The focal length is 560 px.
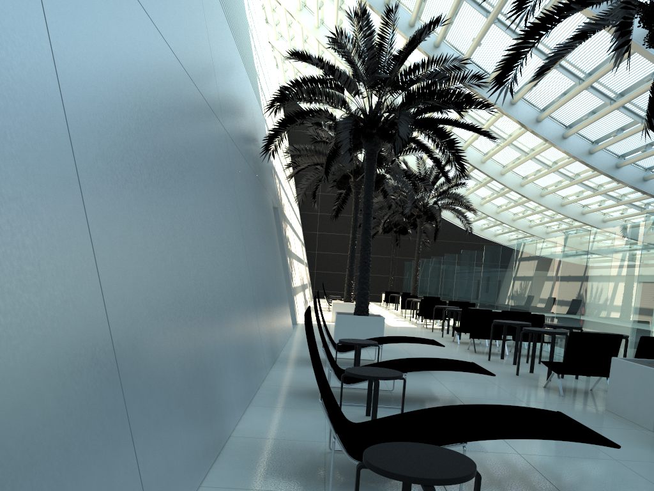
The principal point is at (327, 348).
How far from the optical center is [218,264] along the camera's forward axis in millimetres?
5335

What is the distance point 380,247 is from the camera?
36019 millimetres

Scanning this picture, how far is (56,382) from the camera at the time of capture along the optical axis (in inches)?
77.5

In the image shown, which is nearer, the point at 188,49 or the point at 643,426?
the point at 188,49

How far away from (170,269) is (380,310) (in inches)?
918

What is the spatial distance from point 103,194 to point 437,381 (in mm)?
6029

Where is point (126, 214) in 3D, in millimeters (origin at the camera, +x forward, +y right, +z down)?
(2965, -1069, -717)

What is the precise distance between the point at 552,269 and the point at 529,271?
1148mm

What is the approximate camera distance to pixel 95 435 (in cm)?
221

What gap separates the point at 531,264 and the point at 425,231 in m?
22.6

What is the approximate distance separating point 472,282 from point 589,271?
341 inches

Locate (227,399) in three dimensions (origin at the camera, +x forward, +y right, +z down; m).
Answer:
(4.78, -0.86, 0.43)

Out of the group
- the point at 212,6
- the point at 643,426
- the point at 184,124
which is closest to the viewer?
the point at 184,124

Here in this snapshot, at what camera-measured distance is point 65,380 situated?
2036 mm

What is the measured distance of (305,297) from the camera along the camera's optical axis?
79.9 ft

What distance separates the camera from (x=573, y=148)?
17.2m

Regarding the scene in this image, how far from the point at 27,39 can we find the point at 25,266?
3.17 feet

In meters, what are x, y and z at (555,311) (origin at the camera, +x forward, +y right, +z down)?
(12.56, 5.15, -0.86)

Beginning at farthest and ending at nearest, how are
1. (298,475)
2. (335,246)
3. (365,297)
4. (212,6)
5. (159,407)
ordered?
1. (335,246)
2. (365,297)
3. (212,6)
4. (298,475)
5. (159,407)

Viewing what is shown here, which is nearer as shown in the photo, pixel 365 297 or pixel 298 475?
pixel 298 475

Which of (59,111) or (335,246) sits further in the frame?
(335,246)

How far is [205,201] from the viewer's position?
5.19 metres

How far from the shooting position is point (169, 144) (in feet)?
13.6
